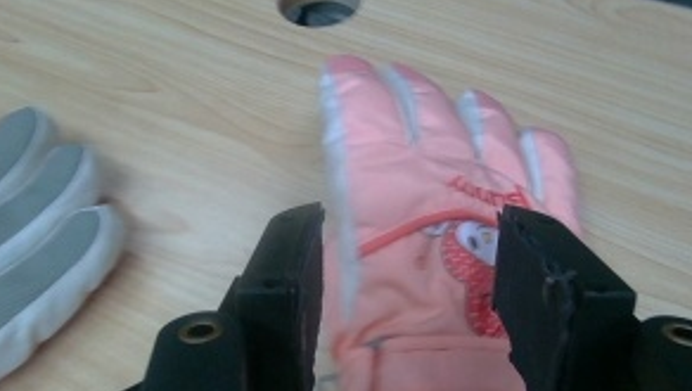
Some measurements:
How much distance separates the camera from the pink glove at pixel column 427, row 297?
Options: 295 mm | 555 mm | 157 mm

157 mm

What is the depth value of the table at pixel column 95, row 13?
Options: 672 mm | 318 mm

318 mm

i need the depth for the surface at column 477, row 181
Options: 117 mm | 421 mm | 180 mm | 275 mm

180 mm

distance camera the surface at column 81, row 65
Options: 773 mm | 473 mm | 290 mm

290 mm

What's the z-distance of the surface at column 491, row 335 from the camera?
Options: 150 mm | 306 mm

150 mm

